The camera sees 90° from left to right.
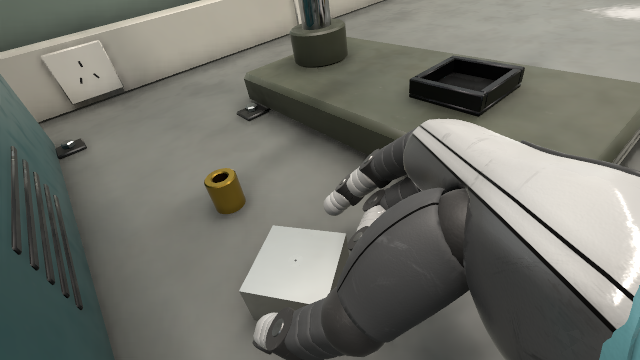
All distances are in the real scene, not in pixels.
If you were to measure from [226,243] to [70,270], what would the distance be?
0.308 feet

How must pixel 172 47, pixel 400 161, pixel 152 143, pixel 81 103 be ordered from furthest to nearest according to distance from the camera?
pixel 172 47
pixel 81 103
pixel 152 143
pixel 400 161

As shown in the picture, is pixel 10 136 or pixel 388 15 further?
pixel 388 15

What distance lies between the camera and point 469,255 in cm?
7.2

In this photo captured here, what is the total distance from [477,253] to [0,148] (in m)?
0.29

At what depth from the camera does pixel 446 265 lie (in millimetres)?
79

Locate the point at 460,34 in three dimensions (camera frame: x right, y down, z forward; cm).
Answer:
(23.7, -24.5, 54.3)

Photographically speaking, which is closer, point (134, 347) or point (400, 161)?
point (400, 161)

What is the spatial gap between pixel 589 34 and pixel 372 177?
503mm

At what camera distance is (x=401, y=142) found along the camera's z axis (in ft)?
0.47

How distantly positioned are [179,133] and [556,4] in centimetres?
69.9

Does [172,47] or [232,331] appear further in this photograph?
[172,47]

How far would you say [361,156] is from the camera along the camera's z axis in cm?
30.5

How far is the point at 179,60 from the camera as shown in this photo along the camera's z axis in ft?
1.91

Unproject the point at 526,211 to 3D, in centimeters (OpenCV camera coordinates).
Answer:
(4.0, 0.6, 6.2)

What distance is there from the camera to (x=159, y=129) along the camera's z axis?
41.7 cm

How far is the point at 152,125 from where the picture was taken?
43.0 centimetres

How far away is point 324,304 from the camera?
0.10 metres

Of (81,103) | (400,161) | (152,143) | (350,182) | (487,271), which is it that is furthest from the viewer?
(81,103)

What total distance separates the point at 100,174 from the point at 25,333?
0.894ft

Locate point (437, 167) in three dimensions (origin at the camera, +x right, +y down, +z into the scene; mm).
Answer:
(36, -4, 99)

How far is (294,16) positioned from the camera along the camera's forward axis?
0.69m
